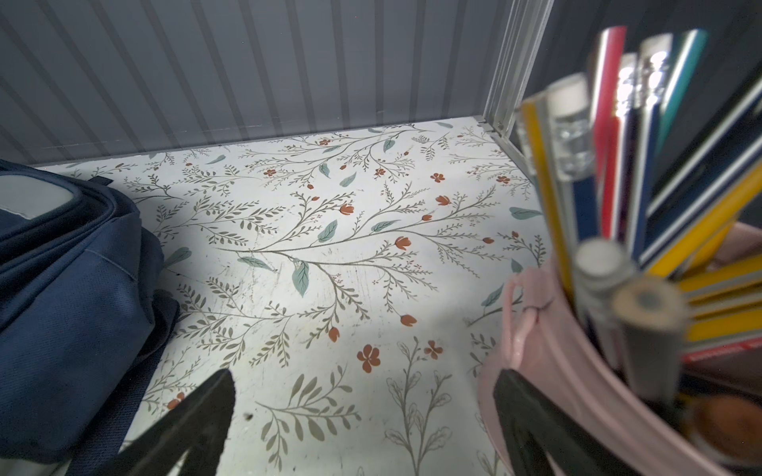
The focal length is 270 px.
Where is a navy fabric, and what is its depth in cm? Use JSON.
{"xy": [80, 258], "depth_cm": 16.2}
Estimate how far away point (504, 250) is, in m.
0.245
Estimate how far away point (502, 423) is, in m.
0.091
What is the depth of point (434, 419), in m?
0.163
